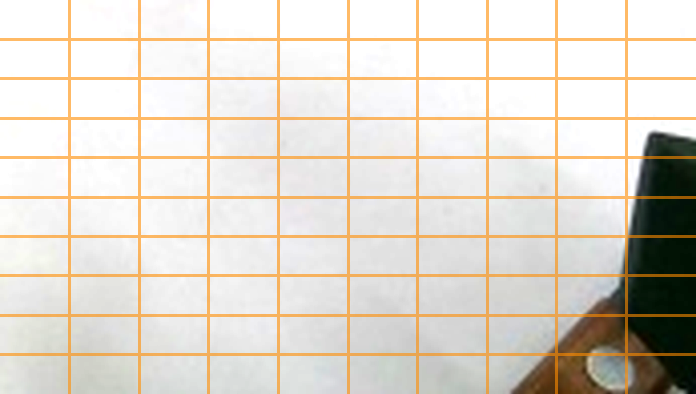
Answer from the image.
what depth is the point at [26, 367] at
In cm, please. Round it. 12cm
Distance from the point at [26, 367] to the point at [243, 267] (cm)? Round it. 4cm
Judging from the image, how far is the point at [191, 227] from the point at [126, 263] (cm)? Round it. 1cm
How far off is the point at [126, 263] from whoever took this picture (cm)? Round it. 13cm
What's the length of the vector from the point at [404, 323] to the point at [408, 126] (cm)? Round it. 4cm
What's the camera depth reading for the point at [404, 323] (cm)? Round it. 13cm
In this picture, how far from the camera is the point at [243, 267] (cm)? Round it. 14cm
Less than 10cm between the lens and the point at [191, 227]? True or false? false
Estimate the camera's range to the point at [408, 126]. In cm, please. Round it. 15cm
